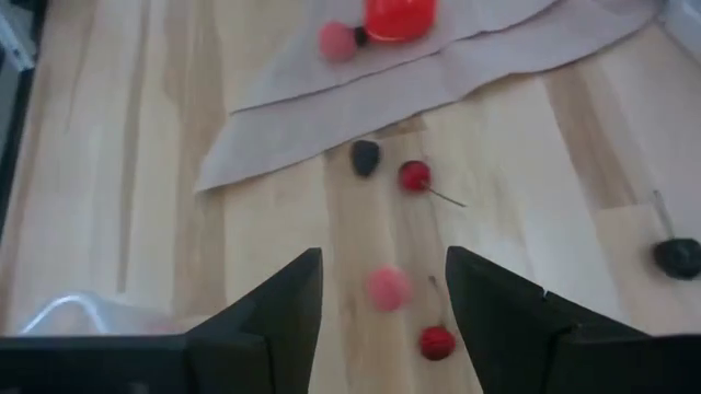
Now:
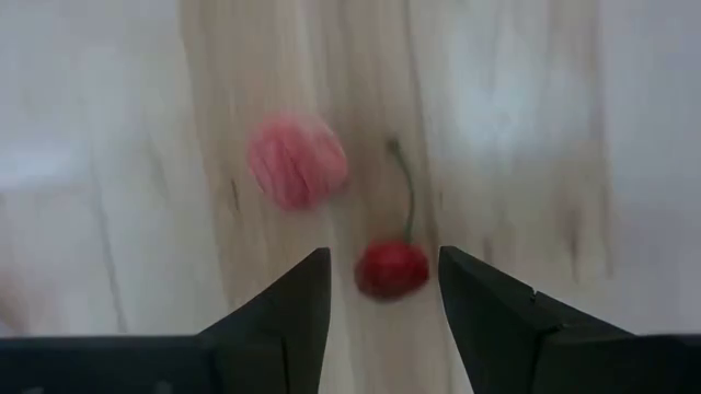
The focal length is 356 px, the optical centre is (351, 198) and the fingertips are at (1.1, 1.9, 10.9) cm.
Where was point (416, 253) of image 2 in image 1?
[447, 334]
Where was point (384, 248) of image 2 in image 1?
[431, 331]
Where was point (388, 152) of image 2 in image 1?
[429, 281]
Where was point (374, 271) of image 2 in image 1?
[427, 340]
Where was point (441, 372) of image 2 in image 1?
out of view
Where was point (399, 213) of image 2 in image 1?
[436, 312]
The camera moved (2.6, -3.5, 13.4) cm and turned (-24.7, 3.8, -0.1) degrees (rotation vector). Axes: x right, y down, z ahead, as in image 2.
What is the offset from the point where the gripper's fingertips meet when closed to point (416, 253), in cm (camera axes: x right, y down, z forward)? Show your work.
Match in image 1: (447, 334)
Lens distortion: small
Corrected for the turn = (447, 334) rotated by (24.7, -3.8, 0.1) degrees = (416, 174)
Shift in y = 174 - 253 = -79 px
Pixels from centre = 174 - 198 = -24 px
Depth = (focal length * move down - pixels from centre * move ahead) / shift = (356 * (-3.5) - (-24) * 13.4) / (-79) = (-1246 - (-321.6)) / (-79) = -924.4 / (-79) = 11.7 cm
Right of the camera = (x - centre x) * depth / focal length = (416 - 351) * 11.7 / 356 = 2.1 cm
Down from the camera = (y - centre y) * depth / focal length = (253 - 198) * 11.7 / 356 = 1.8 cm
From the fingertips = (right, down, depth) - fingertips = (2.1, 1.8, 11.7) - (1.1, 1.9, 10.9) = (1.0, -0.1, 0.8) cm
If I closed now, would that point be between the fingertips? maybe
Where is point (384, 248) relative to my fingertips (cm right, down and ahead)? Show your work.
Match in image 1: (431, 331)
Lens distortion: small
Corrected for the turn = (431, 331) rotated by (24.7, -3.8, 0.1) degrees = (402, 171)
Shift in y = 171 - 248 = -77 px
Pixels from centre = 171 - 198 = -27 px
Depth = (focal length * move down - pixels from centre * move ahead) / shift = (356 * (-3.5) - (-27) * 13.4) / (-77) = (-1246 - (-361.8)) / (-77) = -884.2 / (-77) = 11.5 cm
Right of the camera = (x - centre x) * depth / focal length = (384 - 351) * 11.5 / 356 = 1.1 cm
Down from the camera = (y - centre y) * depth / focal length = (248 - 198) * 11.5 / 356 = 1.6 cm
From the fingertips = (right, down, depth) - fingertips = (1.1, 1.6, 11.5) - (1.1, 1.9, 10.9) = (0.0, -0.3, 0.6) cm
If I closed now, would that point be between the fingertips? maybe
